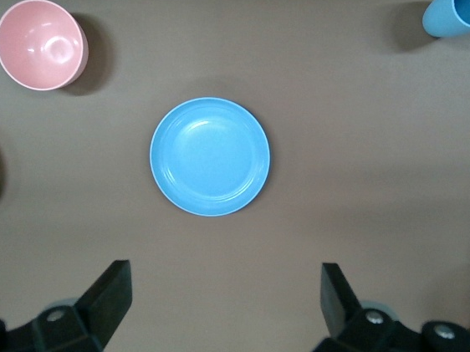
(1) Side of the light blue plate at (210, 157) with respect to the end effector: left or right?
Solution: The light blue plate is positioned to the gripper's left.
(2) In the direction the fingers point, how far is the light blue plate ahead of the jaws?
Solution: Ignoring sideways offset, the light blue plate is ahead of the fingertips along the tool axis by 39 cm.
